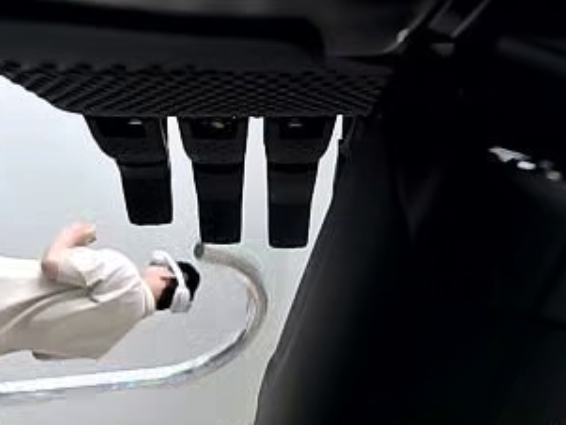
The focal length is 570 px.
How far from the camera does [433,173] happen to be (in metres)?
0.067

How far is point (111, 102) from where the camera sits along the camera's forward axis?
0.094m

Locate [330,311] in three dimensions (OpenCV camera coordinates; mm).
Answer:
(6, 13, 76)

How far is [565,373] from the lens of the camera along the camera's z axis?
0.069 m

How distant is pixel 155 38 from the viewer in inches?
2.76

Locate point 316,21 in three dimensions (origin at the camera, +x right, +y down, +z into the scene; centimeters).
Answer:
(0.4, -2.2, 6.6)

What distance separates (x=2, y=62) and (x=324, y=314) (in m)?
0.056

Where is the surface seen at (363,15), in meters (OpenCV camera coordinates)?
(0.009, -0.022, 0.065)

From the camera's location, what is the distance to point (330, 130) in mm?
107

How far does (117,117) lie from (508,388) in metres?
0.077

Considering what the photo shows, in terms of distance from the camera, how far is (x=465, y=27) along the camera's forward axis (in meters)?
0.065

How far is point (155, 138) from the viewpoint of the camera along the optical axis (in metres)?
0.121

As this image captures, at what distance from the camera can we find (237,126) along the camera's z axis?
120 millimetres

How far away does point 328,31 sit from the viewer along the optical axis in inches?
2.62
